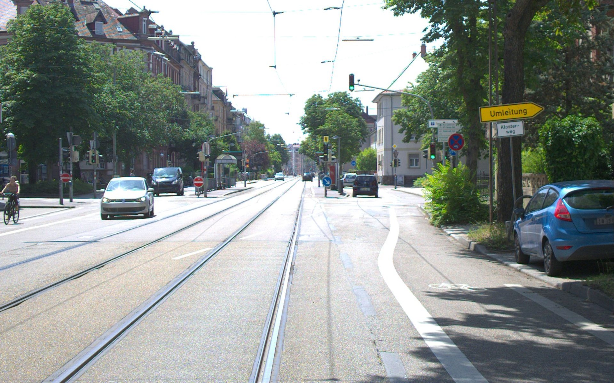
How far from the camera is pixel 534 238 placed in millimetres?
18878

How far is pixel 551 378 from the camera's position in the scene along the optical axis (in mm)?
8287

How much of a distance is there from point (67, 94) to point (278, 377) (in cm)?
6982

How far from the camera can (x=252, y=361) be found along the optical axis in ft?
28.4

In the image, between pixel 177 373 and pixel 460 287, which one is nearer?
pixel 177 373

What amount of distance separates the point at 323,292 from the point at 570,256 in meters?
4.83

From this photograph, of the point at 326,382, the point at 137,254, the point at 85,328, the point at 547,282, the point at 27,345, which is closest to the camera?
the point at 326,382

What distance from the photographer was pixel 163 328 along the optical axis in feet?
34.2

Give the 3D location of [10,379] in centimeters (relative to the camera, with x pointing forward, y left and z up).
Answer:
(790, 212, -137)

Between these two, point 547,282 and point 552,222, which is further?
point 552,222

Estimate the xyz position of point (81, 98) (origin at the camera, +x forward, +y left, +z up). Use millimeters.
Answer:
(76082, 15494, 6187)

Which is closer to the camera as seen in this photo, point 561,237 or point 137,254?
point 561,237

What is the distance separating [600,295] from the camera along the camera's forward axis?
45.1 feet

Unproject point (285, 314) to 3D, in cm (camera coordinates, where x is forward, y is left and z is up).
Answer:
(1161, 20, -133)

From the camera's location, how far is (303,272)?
1655 centimetres

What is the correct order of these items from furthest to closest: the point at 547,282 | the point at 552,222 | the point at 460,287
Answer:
the point at 552,222 → the point at 547,282 → the point at 460,287

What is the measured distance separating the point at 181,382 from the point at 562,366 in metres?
3.15

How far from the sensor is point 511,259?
20.4 metres

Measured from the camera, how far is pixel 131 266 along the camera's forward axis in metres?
17.3

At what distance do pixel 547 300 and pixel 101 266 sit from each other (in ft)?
23.7

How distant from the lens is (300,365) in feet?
28.2

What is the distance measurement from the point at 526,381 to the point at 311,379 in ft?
5.19

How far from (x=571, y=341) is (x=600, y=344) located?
0.87 ft
